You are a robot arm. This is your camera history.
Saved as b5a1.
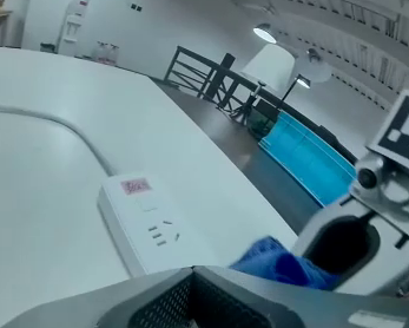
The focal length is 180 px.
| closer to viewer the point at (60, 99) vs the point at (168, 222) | point at (168, 222) |
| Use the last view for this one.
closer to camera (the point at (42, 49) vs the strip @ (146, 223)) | strip @ (146, 223) |
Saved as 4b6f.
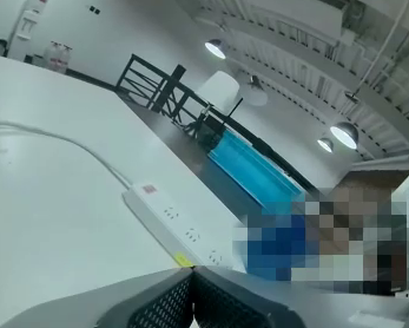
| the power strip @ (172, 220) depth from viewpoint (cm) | 22.5 |
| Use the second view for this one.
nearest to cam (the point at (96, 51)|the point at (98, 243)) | point at (98, 243) |
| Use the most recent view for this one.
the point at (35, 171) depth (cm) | 16.1 |
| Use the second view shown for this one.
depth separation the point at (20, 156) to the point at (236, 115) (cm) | 465.6 |
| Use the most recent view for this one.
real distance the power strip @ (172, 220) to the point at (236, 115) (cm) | 488.9 |
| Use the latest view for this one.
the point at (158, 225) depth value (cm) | 20.8 |
